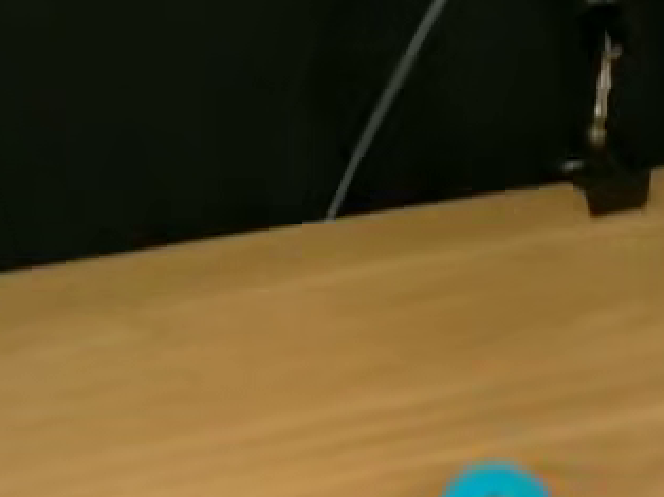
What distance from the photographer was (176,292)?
0.624m

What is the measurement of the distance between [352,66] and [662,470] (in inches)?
14.45

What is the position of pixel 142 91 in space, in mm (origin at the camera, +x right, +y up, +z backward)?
(-143, 117, -640)

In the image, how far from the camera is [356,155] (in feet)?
2.256

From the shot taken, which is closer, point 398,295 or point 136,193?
point 398,295

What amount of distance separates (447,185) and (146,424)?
1.086 ft

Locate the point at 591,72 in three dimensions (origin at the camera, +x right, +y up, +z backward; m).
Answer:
(0.206, 0.139, -0.668)

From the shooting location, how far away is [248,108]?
656 mm

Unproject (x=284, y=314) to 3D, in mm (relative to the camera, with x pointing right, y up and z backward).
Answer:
(-34, -48, -597)

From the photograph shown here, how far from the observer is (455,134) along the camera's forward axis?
2.265 ft

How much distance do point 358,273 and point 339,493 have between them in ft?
0.622

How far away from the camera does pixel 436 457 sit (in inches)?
19.36

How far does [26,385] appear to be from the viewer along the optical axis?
0.567 meters

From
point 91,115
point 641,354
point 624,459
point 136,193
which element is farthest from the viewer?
point 136,193

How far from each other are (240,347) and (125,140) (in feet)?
0.656

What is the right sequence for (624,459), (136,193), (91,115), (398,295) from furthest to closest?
1. (136,193)
2. (91,115)
3. (398,295)
4. (624,459)

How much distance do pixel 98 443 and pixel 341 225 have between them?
10.01 inches

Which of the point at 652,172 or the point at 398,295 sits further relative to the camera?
the point at 652,172

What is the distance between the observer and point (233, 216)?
2.330 ft

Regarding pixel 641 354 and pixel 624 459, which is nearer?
pixel 624 459

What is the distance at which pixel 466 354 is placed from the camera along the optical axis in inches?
21.70

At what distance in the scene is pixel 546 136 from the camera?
27.58 inches

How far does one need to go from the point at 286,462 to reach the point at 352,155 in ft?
0.926
